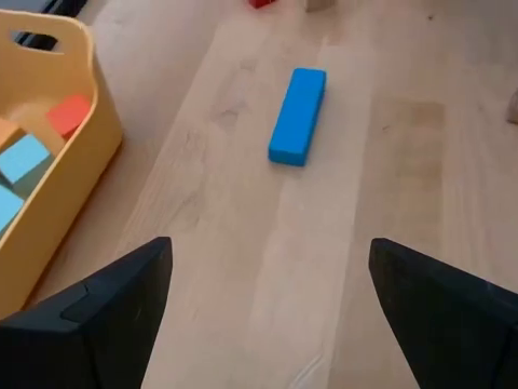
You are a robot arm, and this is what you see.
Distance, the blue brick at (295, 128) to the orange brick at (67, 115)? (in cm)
15.6cm
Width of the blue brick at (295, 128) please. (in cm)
2.4cm
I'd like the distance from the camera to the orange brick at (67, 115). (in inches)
9.5in
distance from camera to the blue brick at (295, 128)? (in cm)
23.1cm
